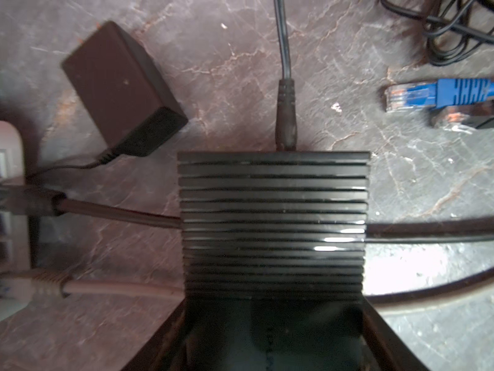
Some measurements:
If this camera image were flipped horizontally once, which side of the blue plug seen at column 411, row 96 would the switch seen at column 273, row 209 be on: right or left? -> right
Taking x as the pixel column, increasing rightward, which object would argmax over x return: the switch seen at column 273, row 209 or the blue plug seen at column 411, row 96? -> the blue plug
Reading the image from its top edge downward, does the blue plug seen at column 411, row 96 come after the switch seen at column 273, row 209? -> no
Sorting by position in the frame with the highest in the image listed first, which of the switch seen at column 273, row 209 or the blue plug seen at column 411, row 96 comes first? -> the blue plug
